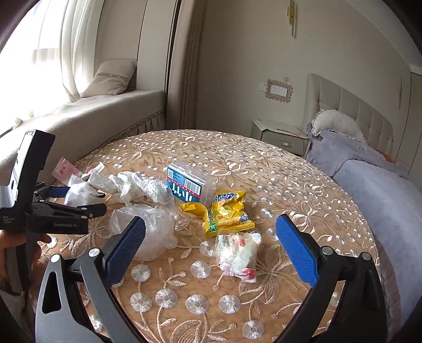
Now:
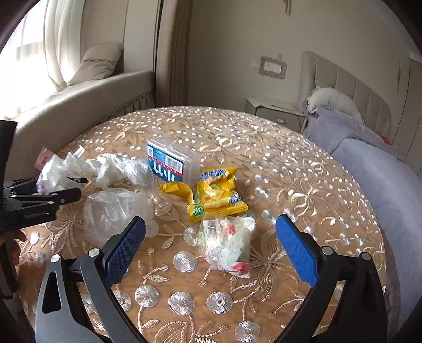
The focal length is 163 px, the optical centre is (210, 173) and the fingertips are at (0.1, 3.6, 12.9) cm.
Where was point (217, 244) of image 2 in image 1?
[230, 253]
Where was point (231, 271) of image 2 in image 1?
[242, 275]
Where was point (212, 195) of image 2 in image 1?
[224, 214]
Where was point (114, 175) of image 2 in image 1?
[135, 193]
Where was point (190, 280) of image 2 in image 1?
[205, 284]
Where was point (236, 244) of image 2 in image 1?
[246, 254]
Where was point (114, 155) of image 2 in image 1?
[134, 174]
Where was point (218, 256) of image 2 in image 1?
[230, 263]
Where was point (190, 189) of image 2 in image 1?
[205, 208]
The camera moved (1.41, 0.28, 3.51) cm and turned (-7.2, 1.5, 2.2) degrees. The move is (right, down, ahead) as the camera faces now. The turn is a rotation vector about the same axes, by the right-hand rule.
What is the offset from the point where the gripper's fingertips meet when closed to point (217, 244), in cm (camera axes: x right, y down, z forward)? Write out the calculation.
In image 1: (230, 253)
Lens distortion: too large to triangulate
Depth by eye ~ 13.6 cm
Right of the camera ~ 0.6 cm
Down from the camera ~ 6.4 cm
From the fingertips = (right, down, depth) - fingertips = (0.6, 6.4, 13.6) - (0.1, 3.6, 12.9) = (0.5, 2.8, 0.7) cm
Would closing now pinch that exact spot? no
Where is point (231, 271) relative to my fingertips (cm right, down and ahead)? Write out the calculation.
In image 1: (242, 275)
Lens distortion: too large to triangulate
Depth by eye ~ 11.6 cm
Right of the camera ~ 1.8 cm
Down from the camera ~ 8.1 cm
From the fingertips = (right, down, depth) - fingertips = (1.8, 8.1, 11.6) - (0.1, 3.6, 12.9) = (1.7, 4.5, -1.3) cm
Would closing now pinch that exact spot? no
